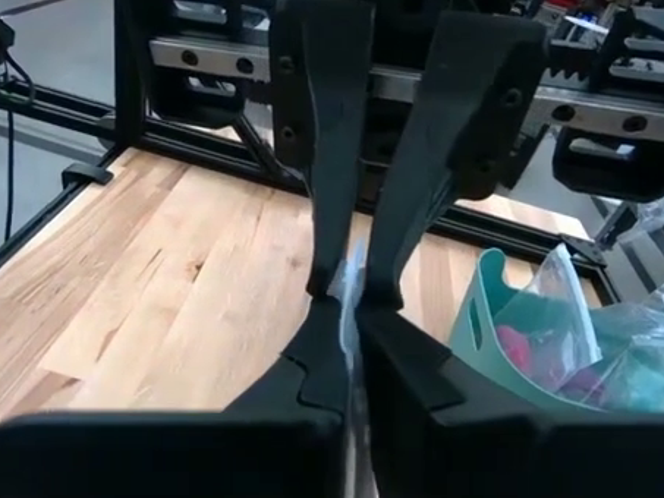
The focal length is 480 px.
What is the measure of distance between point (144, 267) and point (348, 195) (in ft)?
1.486

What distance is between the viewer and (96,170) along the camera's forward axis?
619mm

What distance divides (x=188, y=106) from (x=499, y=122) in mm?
118

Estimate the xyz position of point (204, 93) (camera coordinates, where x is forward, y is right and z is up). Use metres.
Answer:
(0.187, -0.051, 0.063)

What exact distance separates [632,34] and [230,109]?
13.9 cm

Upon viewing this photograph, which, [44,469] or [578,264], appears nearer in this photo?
[44,469]

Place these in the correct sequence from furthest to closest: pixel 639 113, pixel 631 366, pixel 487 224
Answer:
pixel 487 224
pixel 631 366
pixel 639 113

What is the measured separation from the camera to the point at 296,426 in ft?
0.116

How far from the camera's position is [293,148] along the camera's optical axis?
0.170m

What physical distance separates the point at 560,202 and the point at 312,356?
2.830 meters

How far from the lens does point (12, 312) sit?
1.402 ft

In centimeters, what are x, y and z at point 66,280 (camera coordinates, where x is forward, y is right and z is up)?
(47.5, -27.5, -3.3)

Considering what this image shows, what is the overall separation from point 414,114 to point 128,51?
0.614 m

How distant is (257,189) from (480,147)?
0.572m

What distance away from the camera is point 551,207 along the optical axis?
8.268 ft

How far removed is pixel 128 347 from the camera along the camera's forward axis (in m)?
0.435

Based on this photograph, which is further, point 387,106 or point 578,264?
point 578,264

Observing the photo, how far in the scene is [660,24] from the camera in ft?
0.462

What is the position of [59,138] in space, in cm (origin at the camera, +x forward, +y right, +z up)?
(195.3, -117.3, 47.6)

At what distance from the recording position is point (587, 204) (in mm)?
2682

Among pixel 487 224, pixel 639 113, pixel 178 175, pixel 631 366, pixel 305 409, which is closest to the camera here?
pixel 305 409

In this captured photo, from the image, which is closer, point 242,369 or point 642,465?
point 642,465

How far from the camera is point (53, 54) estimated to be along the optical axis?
2.513 metres
